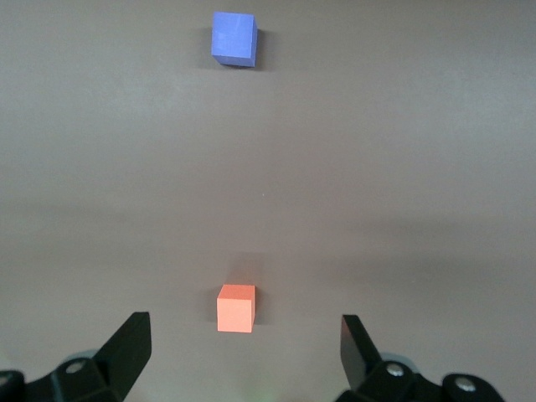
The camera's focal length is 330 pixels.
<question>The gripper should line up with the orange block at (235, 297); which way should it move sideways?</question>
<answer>left</answer>
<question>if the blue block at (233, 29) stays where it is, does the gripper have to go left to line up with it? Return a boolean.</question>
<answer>True</answer>
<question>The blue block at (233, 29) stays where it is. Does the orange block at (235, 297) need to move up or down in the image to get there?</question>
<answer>up</answer>
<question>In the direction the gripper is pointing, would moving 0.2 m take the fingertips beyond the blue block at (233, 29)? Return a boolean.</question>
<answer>False</answer>
